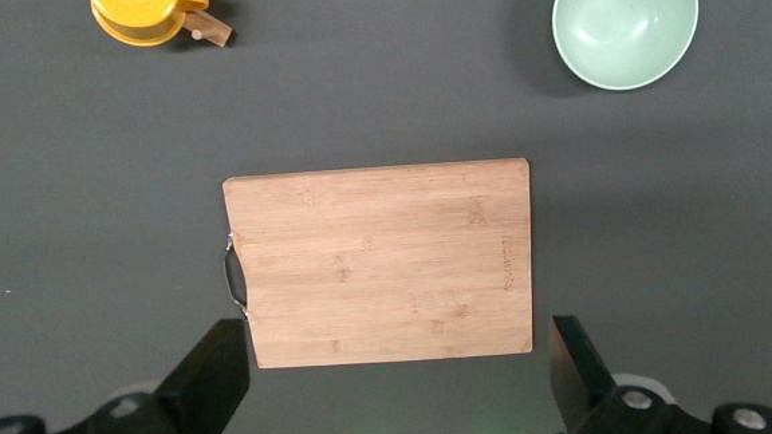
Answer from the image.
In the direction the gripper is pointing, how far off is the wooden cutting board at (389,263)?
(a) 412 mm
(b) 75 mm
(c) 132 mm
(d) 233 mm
a

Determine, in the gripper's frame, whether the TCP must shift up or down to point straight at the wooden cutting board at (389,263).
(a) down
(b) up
a

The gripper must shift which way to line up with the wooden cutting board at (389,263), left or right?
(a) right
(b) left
b

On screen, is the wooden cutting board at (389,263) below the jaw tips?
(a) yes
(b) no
b

